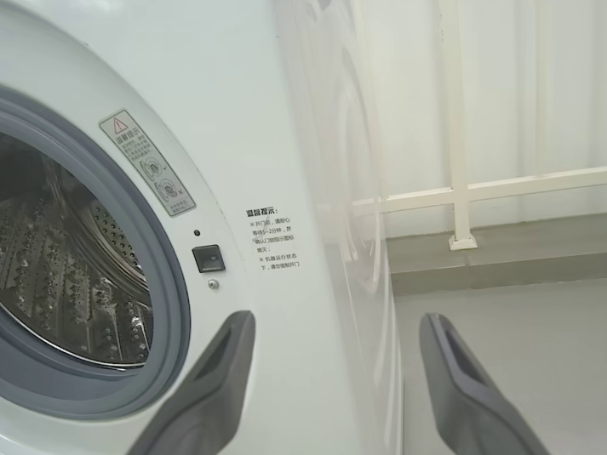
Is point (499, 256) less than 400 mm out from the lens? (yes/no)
No.

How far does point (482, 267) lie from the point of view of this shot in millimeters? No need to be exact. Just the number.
1024

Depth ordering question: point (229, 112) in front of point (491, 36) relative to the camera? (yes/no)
Yes.

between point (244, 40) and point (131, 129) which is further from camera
point (131, 129)

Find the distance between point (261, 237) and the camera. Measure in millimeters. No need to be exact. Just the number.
288

